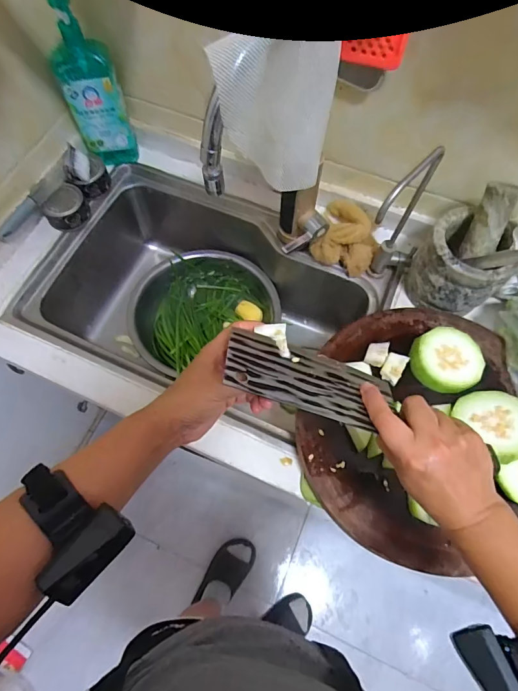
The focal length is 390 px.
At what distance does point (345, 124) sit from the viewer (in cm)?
64.6

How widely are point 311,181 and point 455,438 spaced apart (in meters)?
0.393

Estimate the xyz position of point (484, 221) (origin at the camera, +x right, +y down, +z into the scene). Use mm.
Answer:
(333, -183, 593)

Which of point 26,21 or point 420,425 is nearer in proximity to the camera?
point 420,425

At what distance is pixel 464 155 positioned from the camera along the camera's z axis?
23.40 inches

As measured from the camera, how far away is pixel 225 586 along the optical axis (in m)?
1.124

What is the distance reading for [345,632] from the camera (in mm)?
1151

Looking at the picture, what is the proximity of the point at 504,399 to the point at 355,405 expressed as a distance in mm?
315

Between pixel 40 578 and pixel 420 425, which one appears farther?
pixel 420 425

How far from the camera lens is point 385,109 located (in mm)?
599

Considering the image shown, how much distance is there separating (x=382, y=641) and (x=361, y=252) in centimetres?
114.6

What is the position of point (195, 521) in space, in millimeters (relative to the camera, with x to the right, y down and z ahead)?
(-210, 580, 1254)

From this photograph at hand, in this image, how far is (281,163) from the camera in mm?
527

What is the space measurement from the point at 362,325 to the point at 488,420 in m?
0.224

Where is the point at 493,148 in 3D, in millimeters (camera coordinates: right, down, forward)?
(336, -283, 581)

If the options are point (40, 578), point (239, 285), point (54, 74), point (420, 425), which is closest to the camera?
point (40, 578)

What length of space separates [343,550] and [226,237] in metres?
1.013

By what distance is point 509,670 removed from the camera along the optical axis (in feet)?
0.934

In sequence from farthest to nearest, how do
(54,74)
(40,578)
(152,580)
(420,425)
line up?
(152,580) > (54,74) > (420,425) > (40,578)

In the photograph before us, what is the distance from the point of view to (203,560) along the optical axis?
1.219m

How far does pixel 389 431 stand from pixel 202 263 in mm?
693

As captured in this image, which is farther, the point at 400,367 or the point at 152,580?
the point at 152,580

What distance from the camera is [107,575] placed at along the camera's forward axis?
1173 millimetres
